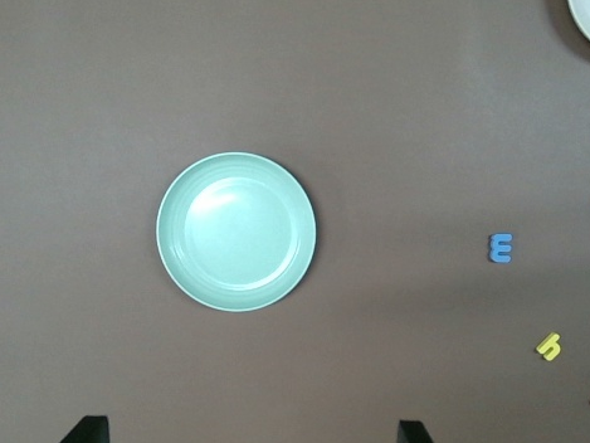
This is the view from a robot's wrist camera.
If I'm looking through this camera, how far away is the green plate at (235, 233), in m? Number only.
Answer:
0.625
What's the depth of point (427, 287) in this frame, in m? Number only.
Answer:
0.640
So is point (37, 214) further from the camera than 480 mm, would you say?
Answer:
Yes.
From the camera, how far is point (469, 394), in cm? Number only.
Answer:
64.9
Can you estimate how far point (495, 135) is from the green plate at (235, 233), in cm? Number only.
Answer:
35.2
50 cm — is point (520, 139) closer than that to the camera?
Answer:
No.
